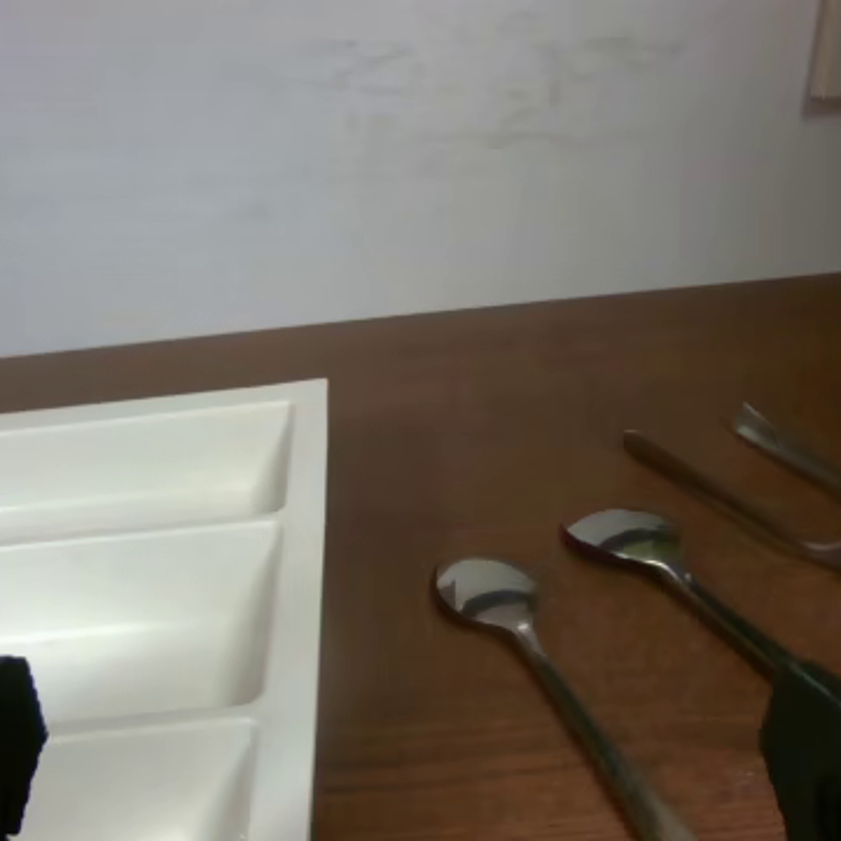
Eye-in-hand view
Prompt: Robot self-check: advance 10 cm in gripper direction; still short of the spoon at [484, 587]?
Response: Yep

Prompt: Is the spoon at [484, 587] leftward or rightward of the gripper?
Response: Right

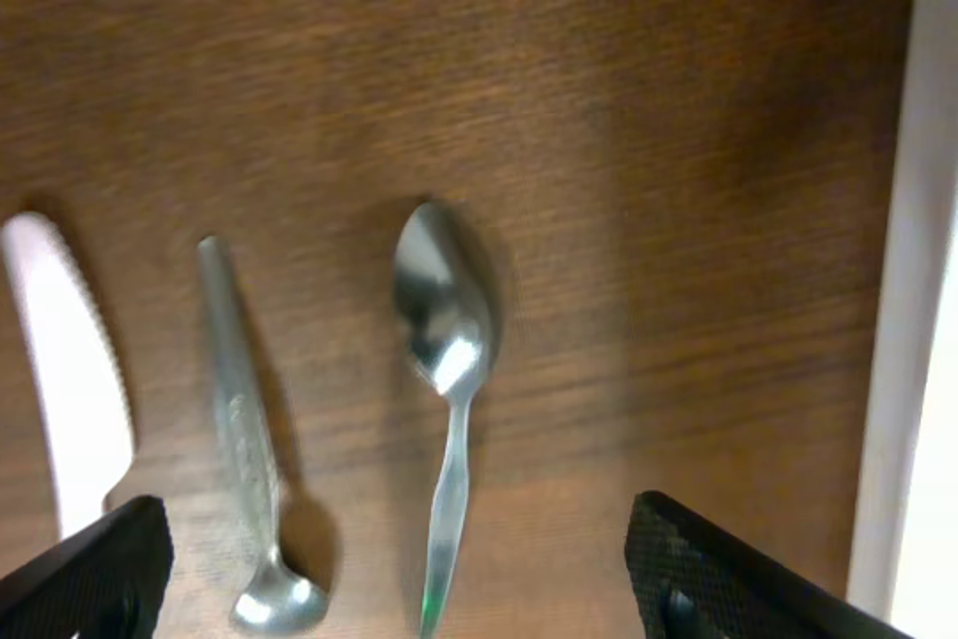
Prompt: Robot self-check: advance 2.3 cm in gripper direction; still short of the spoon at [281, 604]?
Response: Yep

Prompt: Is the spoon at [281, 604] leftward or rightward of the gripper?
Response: Left

